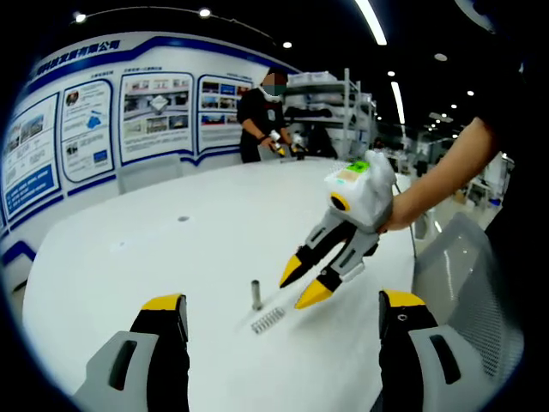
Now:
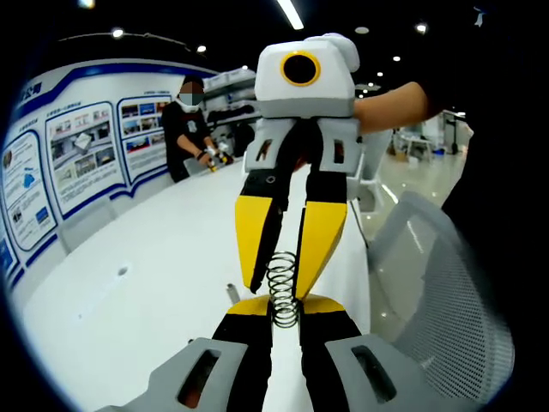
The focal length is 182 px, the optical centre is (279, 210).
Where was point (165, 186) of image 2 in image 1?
[233, 163]
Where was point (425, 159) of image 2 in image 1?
[481, 205]
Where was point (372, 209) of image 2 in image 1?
[422, 237]
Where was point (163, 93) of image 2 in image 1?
[245, 79]
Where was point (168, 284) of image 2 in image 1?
[231, 238]
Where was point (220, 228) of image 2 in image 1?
[290, 208]
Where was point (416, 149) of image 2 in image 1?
[475, 193]
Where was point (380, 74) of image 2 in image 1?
[454, 106]
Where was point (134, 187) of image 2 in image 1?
[200, 157]
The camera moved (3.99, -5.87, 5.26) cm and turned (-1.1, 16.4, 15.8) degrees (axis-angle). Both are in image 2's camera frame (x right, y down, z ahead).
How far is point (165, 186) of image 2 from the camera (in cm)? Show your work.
Same point in image 1: (233, 163)
Lens distortion: too large to triangulate
Estimated depth: about 220.3 cm
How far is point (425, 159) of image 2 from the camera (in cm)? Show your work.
Same point in image 1: (481, 205)
Lens distortion: too large to triangulate
Estimated depth: about 388.4 cm
